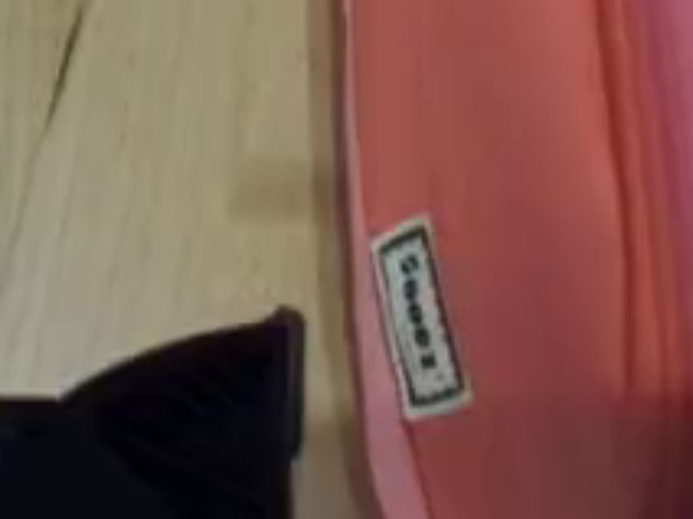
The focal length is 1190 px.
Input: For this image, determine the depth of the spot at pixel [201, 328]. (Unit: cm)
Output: 26.5 centimetres
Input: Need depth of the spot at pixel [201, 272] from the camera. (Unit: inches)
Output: 10.6 inches
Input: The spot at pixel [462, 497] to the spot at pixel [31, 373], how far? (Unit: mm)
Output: 101 millimetres
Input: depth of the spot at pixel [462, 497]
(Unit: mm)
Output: 217 millimetres
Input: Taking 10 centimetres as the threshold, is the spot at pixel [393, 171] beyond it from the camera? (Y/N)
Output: Y
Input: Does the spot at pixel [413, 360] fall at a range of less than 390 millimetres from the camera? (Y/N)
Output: Y
